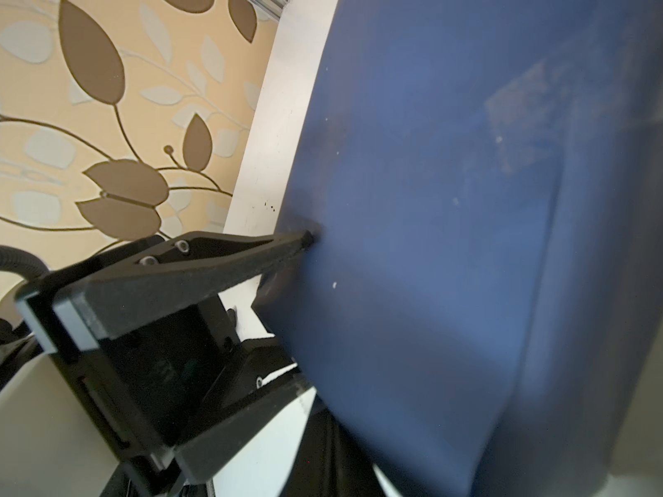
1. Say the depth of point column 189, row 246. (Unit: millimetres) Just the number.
129
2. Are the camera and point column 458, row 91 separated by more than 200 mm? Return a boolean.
false
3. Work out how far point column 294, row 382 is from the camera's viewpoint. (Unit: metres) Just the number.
0.114
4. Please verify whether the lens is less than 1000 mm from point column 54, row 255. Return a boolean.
true
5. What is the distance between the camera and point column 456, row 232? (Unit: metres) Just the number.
0.064
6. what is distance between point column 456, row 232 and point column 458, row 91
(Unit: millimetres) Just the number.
36
